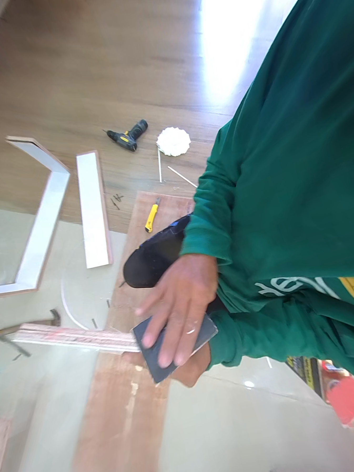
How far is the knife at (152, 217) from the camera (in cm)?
77.5
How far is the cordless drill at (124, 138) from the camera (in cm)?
84.9
